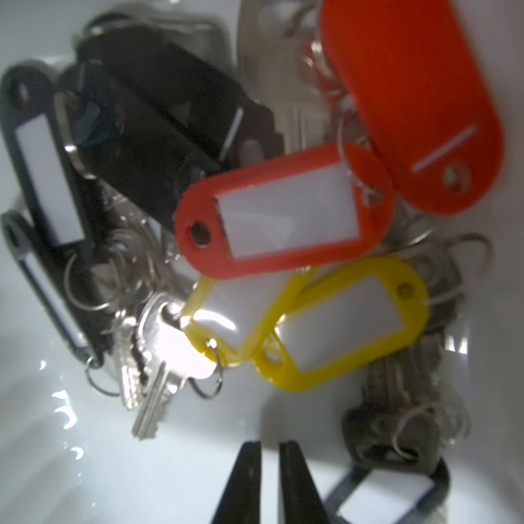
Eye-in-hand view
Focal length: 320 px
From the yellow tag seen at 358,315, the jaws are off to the left as seen in the photo.
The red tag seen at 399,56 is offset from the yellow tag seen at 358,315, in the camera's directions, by 0.2 cm to the right, 4.7 cm up and 1.8 cm back.
